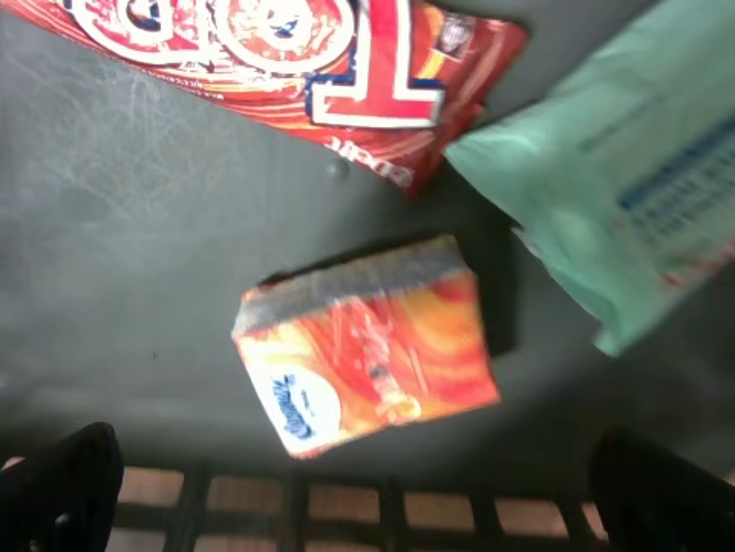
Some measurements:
Operator: left/right distance from the fingertips to the packet @ (666, 166)
Robot: Close to 3 inches to the right.
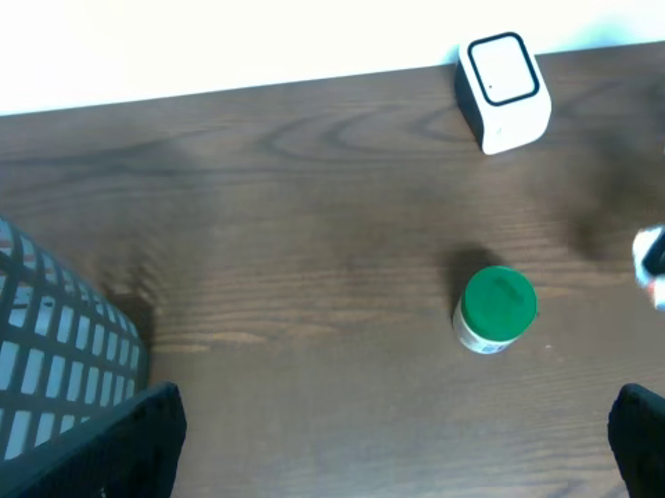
Operator: left/right distance from the fingertips to the basket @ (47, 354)
Robot: Close to 9 inches to the left.
